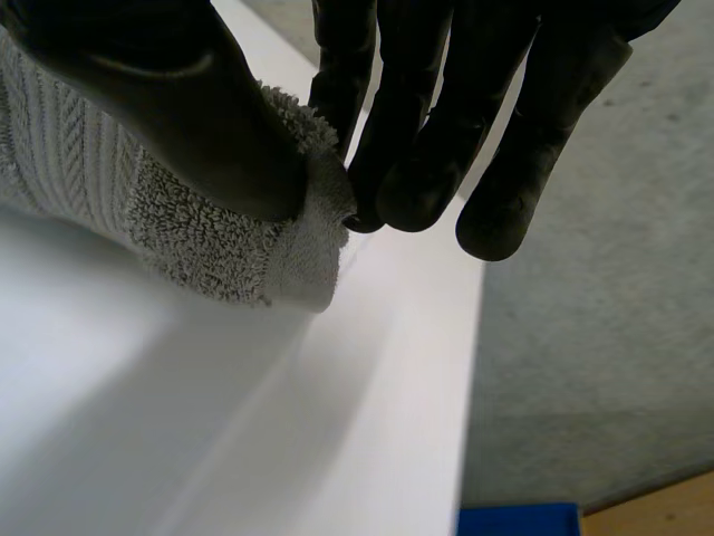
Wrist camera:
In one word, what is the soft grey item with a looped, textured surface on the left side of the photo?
Towel
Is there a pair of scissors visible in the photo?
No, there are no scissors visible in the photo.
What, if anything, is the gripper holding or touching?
The gripper is holding a piece of grey terry fabric.
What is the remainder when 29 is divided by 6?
The remainder is 5.
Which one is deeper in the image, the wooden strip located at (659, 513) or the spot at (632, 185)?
wooden strip located at (659, 513)
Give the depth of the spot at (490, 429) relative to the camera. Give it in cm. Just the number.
85.3
